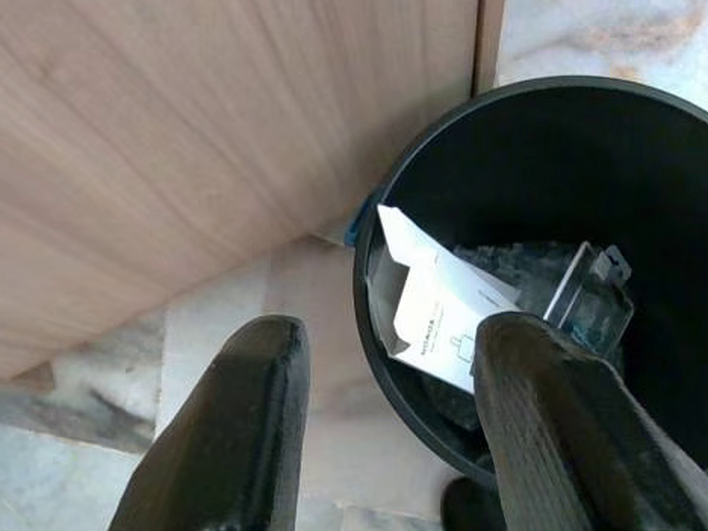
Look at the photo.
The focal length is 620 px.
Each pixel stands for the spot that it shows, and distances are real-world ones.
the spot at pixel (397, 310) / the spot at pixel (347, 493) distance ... 325 mm.
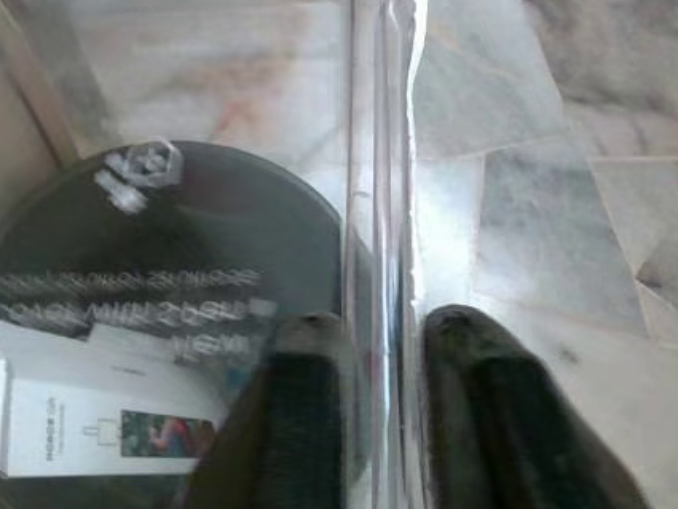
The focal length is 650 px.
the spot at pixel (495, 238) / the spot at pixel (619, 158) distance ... 222 mm.
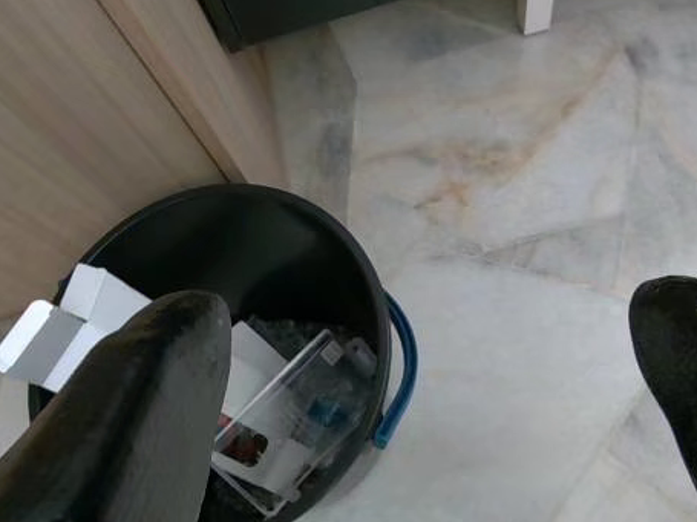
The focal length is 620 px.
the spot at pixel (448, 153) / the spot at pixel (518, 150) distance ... 89 mm.
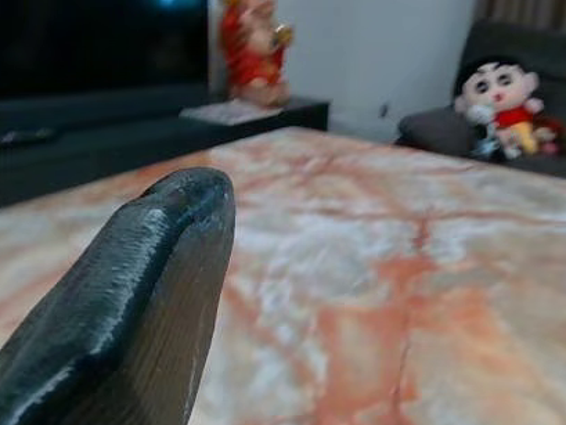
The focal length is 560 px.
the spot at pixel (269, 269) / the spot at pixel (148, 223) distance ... 373 mm.
